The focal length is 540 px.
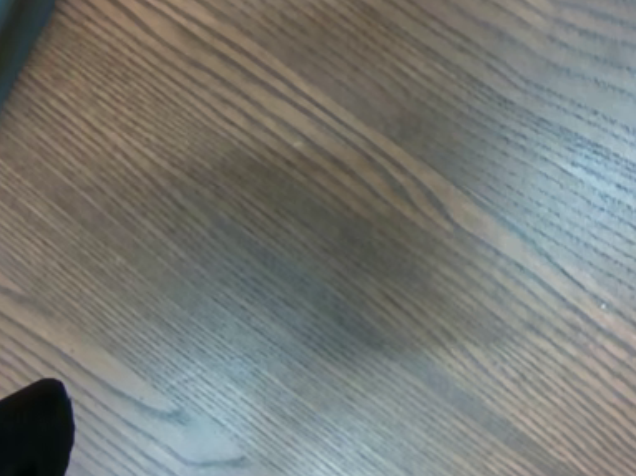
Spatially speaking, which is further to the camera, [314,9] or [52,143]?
[52,143]

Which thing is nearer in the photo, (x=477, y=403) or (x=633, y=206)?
(x=633, y=206)

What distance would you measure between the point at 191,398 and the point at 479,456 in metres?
0.138

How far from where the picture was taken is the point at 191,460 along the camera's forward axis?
27.3cm

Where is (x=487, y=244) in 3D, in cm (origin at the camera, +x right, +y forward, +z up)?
(7.3, 22.9, -0.3)

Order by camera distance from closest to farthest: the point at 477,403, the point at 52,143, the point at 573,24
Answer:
the point at 573,24 < the point at 477,403 < the point at 52,143

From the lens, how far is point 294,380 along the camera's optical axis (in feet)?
0.839

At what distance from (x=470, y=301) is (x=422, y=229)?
3.8 centimetres

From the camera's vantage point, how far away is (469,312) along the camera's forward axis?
23.5cm

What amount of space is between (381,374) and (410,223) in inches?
2.79

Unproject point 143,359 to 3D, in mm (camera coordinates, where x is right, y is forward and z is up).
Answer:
(-84, 269, -59)

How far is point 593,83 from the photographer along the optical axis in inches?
8.30

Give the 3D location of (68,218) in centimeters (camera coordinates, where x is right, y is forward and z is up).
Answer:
(-11.9, 26.5, 1.0)

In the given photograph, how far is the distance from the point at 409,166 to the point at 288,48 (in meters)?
0.073

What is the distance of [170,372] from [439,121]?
173 mm

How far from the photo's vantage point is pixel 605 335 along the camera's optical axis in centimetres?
22.5

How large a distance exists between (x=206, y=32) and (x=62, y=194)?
0.343 feet

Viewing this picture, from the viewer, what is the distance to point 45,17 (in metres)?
0.248

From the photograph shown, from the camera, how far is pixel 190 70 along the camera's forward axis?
0.242 meters

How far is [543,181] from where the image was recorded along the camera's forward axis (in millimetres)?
220

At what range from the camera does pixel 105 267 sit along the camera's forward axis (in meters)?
0.266

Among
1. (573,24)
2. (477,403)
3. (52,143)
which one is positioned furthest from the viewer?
(52,143)
